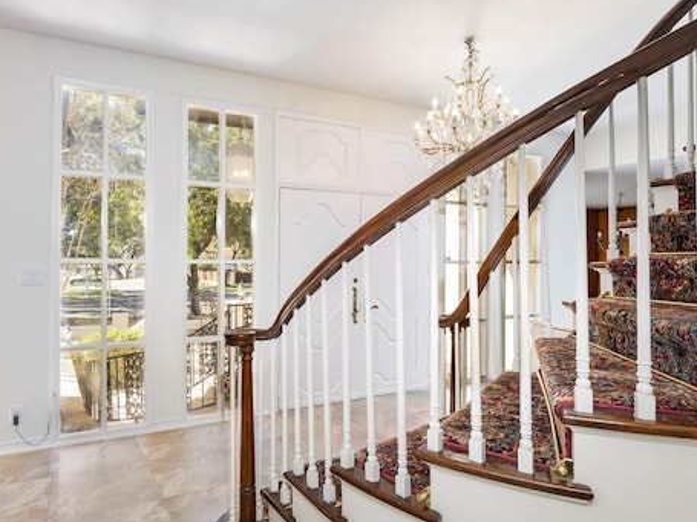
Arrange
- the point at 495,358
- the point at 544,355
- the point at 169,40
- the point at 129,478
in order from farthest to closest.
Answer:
1. the point at 495,358
2. the point at 169,40
3. the point at 129,478
4. the point at 544,355

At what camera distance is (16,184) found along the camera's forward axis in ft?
9.67

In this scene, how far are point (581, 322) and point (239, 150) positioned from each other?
3.27m

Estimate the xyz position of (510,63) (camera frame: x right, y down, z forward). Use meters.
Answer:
(1.25, -1.54, 3.75)

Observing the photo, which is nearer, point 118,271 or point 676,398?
point 676,398

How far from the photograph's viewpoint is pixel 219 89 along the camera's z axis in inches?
146

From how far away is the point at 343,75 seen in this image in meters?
3.92

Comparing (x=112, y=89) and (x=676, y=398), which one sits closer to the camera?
(x=676, y=398)

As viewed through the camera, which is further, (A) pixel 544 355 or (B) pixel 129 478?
(B) pixel 129 478

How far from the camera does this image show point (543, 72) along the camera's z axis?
3963 mm

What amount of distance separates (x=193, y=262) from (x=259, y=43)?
5.60 feet

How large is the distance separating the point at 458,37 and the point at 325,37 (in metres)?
0.91

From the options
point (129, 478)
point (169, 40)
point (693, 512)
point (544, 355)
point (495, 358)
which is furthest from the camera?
point (495, 358)

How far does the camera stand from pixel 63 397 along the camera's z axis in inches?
123

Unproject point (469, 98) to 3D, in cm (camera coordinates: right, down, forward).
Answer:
(78, -106, 313)

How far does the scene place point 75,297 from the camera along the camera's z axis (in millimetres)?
3181

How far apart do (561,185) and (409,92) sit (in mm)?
2616

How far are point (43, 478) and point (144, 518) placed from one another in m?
0.83

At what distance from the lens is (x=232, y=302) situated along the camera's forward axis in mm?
3802

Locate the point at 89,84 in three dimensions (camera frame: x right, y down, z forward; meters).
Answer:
(-1.87, -1.27, 3.19)

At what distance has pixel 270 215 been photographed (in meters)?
3.96

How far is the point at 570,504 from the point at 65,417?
10.6 feet

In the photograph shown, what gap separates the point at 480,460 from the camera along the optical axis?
4.14 ft
